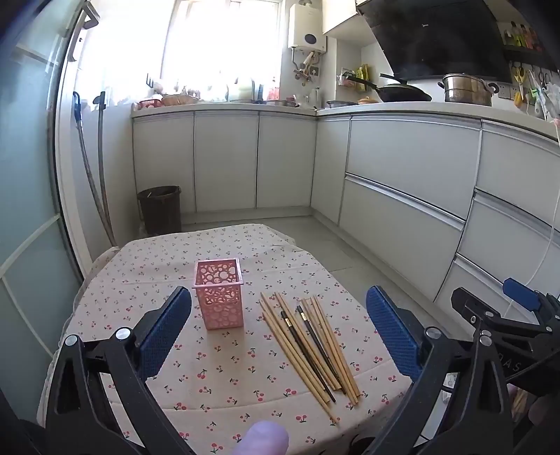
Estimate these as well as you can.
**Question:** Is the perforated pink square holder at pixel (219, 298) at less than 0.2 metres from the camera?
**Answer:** nope

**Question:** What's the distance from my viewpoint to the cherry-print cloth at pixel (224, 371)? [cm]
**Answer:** It's about 26.3 centimetres away.

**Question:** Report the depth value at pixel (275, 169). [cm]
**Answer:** Somewhere near 140.9 centimetres.

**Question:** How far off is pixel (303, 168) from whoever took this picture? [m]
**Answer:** 1.465 metres or so.

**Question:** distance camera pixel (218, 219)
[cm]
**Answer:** Its depth is about 143.2 centimetres.

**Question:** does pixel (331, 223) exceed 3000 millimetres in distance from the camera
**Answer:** nope

